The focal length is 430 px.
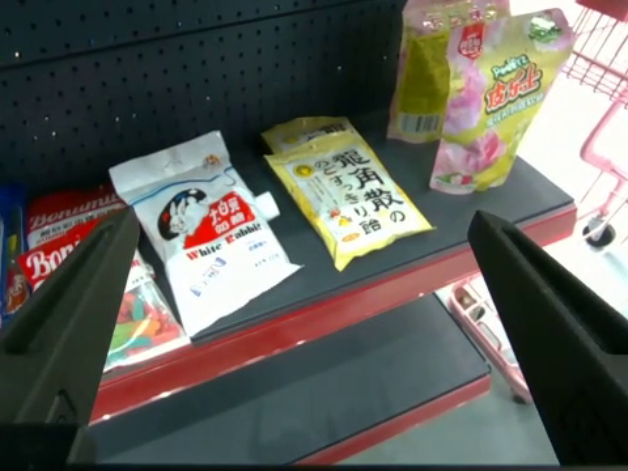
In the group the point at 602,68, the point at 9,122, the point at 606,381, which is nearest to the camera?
the point at 606,381

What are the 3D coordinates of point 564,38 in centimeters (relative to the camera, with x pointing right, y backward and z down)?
(28.1, -50.9, -22.2)

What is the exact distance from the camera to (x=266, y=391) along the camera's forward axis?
761 millimetres

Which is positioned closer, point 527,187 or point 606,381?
point 606,381

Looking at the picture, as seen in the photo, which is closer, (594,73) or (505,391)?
(594,73)

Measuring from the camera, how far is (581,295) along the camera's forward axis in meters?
0.097

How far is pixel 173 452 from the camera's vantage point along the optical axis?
682 millimetres

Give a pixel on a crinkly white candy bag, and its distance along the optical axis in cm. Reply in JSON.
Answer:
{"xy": [206, 229], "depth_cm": 44.7}

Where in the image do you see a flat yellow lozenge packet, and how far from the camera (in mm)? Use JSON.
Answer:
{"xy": [347, 196], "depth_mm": 511}

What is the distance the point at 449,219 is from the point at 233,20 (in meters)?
0.350

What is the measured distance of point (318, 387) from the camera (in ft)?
2.544

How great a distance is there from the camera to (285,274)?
45.2 centimetres

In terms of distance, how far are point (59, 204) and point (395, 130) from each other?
1.523 feet

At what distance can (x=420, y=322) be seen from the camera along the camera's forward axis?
2.896 ft

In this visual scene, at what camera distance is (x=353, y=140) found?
0.591 metres

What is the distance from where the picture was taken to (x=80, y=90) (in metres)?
0.463

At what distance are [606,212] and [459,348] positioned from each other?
22.66 inches

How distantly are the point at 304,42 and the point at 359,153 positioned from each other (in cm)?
16.1

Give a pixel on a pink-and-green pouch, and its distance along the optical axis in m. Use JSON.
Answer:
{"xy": [484, 90], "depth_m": 0.487}

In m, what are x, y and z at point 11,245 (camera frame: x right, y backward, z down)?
(-0.335, -0.440, 0.011)
